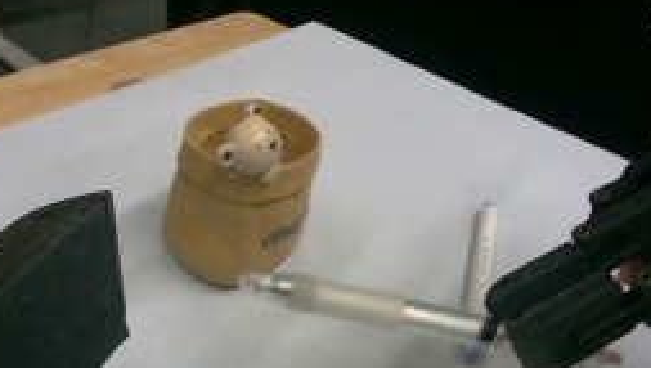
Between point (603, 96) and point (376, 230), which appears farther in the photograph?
point (603, 96)

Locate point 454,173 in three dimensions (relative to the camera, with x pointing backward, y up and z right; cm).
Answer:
(-45.6, 0.8, 10.6)

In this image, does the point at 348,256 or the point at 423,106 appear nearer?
the point at 348,256

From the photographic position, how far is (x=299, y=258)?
344mm

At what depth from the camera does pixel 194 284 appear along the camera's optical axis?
1.018ft

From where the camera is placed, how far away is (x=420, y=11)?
4.054ft

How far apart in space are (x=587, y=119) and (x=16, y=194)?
1.040 meters

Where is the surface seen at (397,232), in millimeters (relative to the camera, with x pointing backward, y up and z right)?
(-381, -34, 50)

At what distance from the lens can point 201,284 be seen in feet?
1.022

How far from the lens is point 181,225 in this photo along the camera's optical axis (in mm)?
301

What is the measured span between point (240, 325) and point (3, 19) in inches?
76.56

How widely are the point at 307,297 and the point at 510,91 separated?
3.566 feet

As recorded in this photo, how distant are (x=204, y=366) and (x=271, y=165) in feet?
0.336

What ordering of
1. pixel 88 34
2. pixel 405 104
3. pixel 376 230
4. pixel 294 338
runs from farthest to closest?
pixel 88 34
pixel 405 104
pixel 376 230
pixel 294 338

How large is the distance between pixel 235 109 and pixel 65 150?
0.139 meters

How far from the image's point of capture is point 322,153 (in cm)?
44.3

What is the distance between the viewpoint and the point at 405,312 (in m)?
0.185

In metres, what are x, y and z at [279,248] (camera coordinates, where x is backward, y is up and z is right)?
(-0.313, -0.036, -0.026)

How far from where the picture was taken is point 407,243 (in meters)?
0.373

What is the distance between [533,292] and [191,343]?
168 millimetres

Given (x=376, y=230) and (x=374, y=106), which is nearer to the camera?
(x=376, y=230)

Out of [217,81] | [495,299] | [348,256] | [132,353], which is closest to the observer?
[495,299]

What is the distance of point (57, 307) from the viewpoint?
2.84 inches
